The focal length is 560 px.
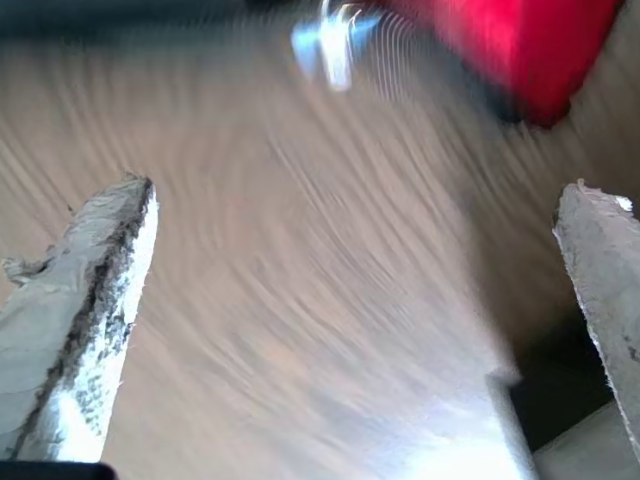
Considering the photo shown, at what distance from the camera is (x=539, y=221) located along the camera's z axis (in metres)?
0.323

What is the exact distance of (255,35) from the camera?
274mm

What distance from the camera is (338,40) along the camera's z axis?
0.275 meters

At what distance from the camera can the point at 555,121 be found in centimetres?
29.4

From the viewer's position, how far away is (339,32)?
10.71 inches

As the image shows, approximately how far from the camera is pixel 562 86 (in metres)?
0.282

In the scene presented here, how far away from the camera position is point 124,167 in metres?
0.312

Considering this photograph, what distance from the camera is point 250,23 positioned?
0.271 metres

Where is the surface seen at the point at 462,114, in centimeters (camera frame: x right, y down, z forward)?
(7.6, -6.7, 29.3)

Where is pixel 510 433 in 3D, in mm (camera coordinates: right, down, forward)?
(137, 140, 403)

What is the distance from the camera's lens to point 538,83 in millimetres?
278
